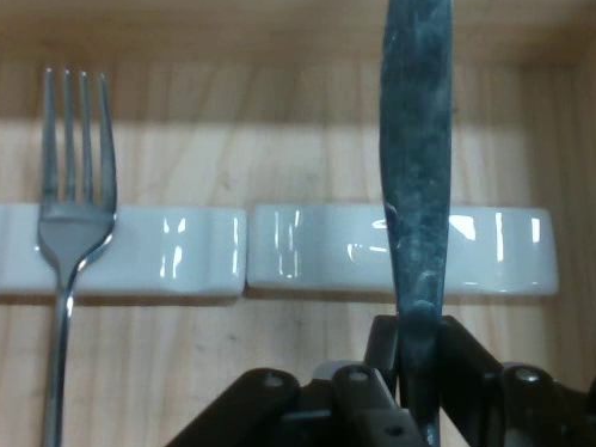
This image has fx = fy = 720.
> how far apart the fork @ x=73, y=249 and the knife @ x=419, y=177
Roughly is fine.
Around 0.14 m
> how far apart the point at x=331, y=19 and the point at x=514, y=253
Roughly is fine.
Around 0.11 m
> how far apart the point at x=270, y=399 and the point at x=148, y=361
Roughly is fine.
Around 0.14 m
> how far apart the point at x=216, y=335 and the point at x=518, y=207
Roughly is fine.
Around 0.13 m
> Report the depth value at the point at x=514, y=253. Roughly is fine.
Around 0.27 m
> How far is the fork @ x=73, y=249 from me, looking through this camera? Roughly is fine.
Around 0.26 m
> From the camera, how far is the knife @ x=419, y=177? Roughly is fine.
Around 0.17 m
